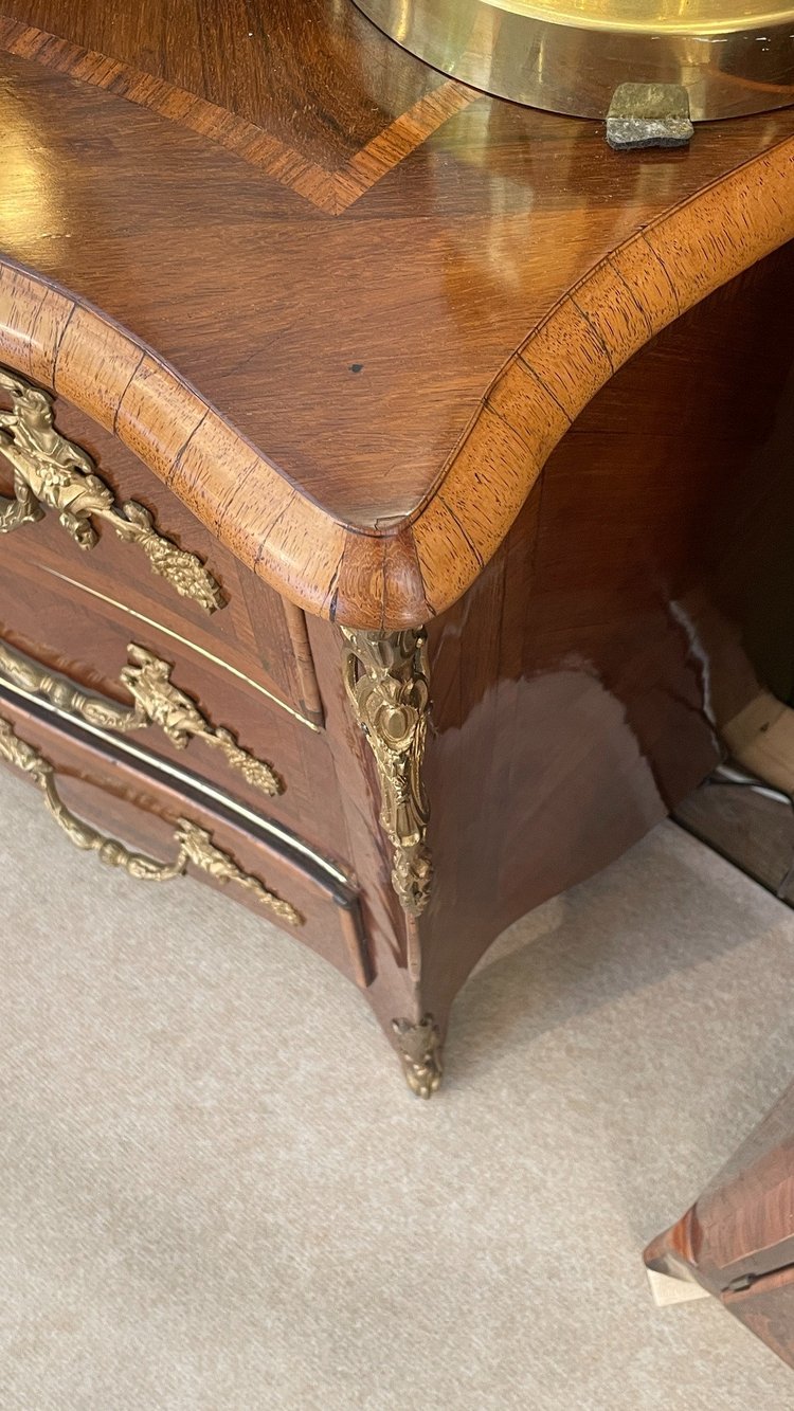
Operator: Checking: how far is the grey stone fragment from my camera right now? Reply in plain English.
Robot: The grey stone fragment sits about 102.9 centimetres away.
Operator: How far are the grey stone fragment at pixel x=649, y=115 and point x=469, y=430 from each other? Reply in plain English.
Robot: Around 22.9 centimetres, point to point.
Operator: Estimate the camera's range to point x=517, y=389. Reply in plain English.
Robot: 95.7 centimetres.
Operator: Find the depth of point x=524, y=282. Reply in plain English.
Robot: 99.0 centimetres, roughly.
